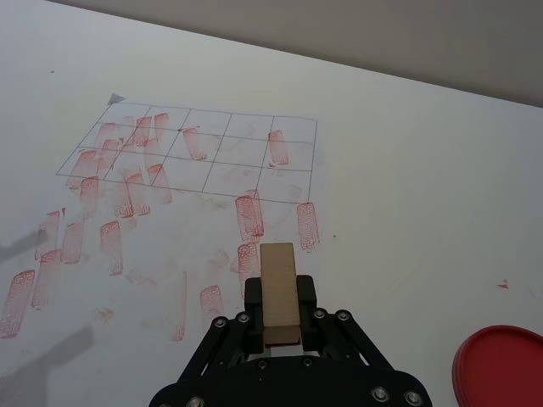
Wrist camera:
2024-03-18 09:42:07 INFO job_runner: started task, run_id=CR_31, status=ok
<question>Quick one: depth of the stamp at (280, 289) (m)? Leave out the unit.</question>
<answer>0.167</answer>
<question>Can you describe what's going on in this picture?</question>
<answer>A black robotic gripper holds a wooden block over a white surface with a sheet of paper that has a drawn grid and many smudgy marks, with a round object at the lower right.</answer>
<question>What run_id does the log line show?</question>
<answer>CR_31</answer>
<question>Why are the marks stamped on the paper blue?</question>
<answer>The marks on the paper are actually red, not blue.</answer>
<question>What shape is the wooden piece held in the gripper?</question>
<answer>A rectangular block</answer>
<question>Please report the distance between the lens and the point at (13, 206). (in m) Leave out the unit.</question>
<answer>0.223</answer>
